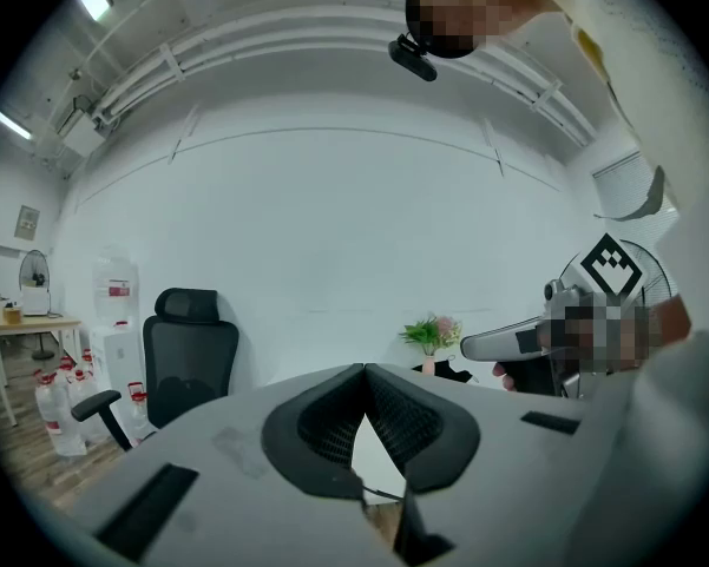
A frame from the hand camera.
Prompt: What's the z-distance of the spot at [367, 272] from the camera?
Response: about 81.4 cm

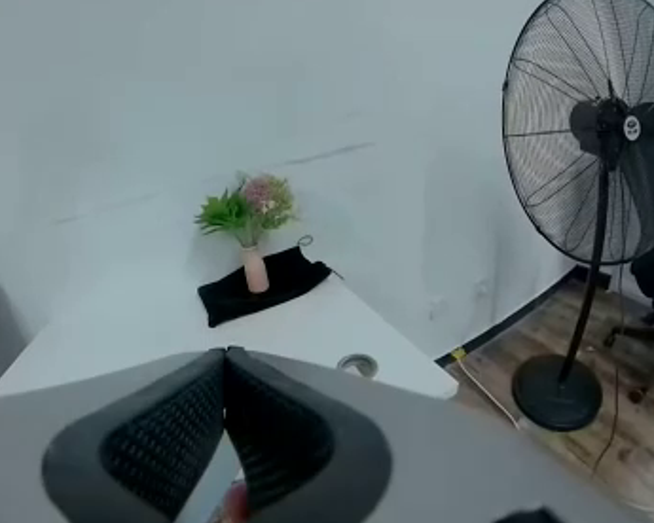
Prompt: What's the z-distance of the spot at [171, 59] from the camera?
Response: about 55.0 cm

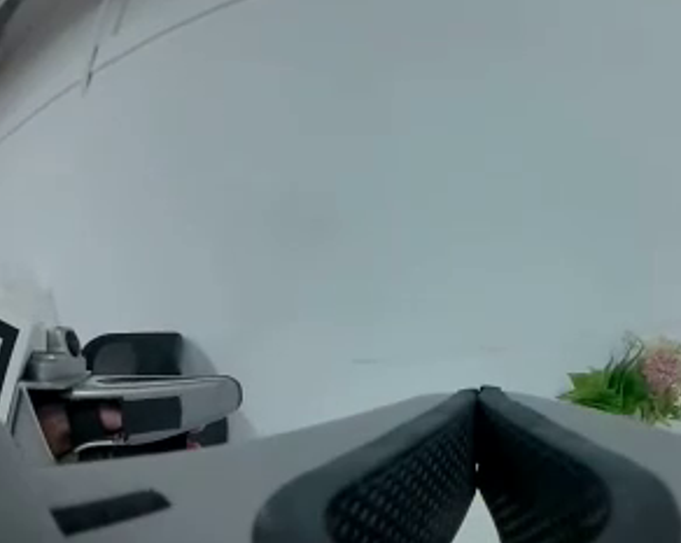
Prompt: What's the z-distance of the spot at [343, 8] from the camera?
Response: about 81.1 cm

